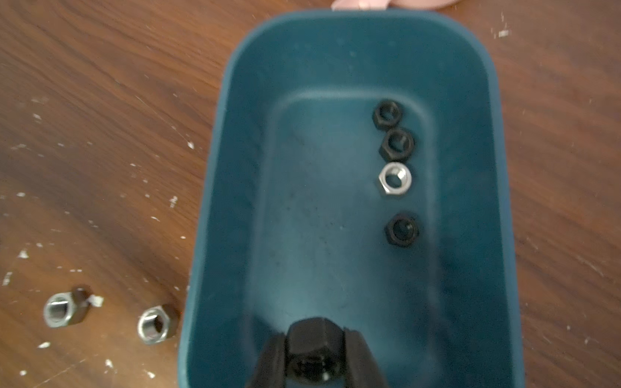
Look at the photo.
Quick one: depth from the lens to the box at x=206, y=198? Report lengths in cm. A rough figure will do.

Looks like 15 centimeters.

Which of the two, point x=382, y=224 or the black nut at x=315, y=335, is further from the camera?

Point x=382, y=224, it's more distant.

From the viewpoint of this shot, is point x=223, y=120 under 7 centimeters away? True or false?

false

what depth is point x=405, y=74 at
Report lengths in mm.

I'd estimate 200 millimeters.

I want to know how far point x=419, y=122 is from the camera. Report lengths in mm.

About 214 millimeters.

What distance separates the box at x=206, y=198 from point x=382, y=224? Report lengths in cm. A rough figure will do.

I'd say 13 centimeters.

